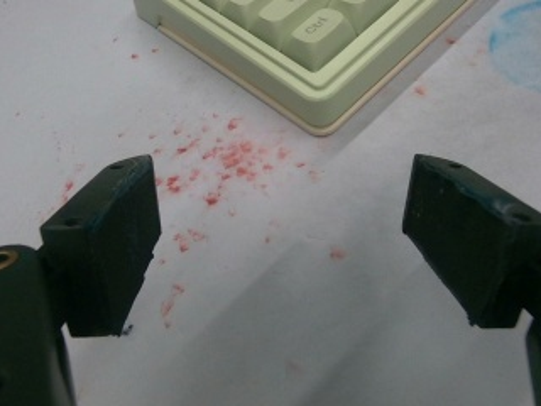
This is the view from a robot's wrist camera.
Question: Which is farther from the spot the photo was taken from, pixel [264, 334] or pixel [411, 85]?
(A) pixel [264, 334] (B) pixel [411, 85]
Answer: B

Question: Is the distance from the camera to pixel [60, 263] smaller than the distance from the camera to pixel [396, 119]?
(A) No (B) Yes
Answer: B

Question: Let me check the distance from pixel [465, 335] to pixel [60, 263].
(A) 211 mm (B) 106 mm
Answer: B

